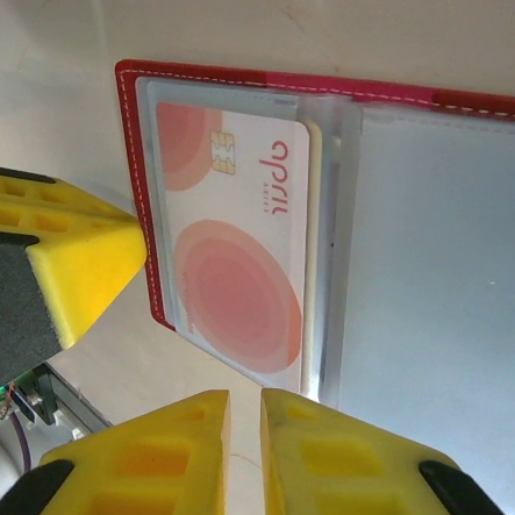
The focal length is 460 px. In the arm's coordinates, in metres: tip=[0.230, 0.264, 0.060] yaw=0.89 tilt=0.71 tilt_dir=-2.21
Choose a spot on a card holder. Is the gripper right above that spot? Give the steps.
Card holder: at (452, 298)
Spot straight below the gripper: (345, 321)
Gap right in the image ≈ 0.022 m
Gap up in the image ≈ 0.014 m
Image right, in the arm's axes = (cos(yaw), sin(yaw)) = (cos(0.89), sin(0.89)) = (0.629, 0.777)
Image up, in the arm's axes = (-sin(yaw), cos(yaw)) = (-0.777, 0.629)
Move = gap right × image right + gap up × image up = 0.022 × (0.629, 0.777) + 0.014 × (-0.777, 0.629) = (0.003, 0.026) m
Goal = tip + move = (0.230, 0.264) + (0.003, 0.026) = (0.233, 0.290) m
Distance to move = √(0.003² + 0.026²) = 0.026 m
Lined up (within 0.02 m)? 0.026 ≥ 0.02, so no
